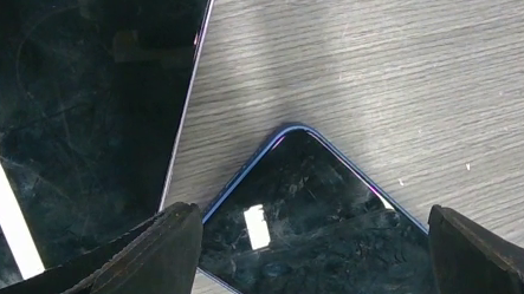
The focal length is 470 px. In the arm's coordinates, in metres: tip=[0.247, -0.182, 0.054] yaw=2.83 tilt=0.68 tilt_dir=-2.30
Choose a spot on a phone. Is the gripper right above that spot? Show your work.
Phone: pixel (303, 235)
Spot straight below the gripper: (286, 182)
Gap right in the picture: about 0.006 m
Gap up in the picture: about -0.023 m
Picture right, in the arm's axes = (cos(yaw), sin(yaw)) = (cos(2.83), sin(2.83)) = (-0.952, 0.307)
Picture up, in the arm's axes = (-sin(yaw), cos(yaw)) = (-0.307, -0.952)
Move = gap right * picture right + gap up * picture up = 0.006 * (-0.952, 0.307) + (-0.023) * (-0.307, -0.952) = (0.001, 0.024) m
New position = tip + move = (0.247, -0.182) + (0.001, 0.024) = (0.248, -0.158) m
Distance to move = sqrt(0.001^2 + 0.024^2) = 0.024 m
Lined up (within 0.02 m)? 0.024 >= 0.02, so no
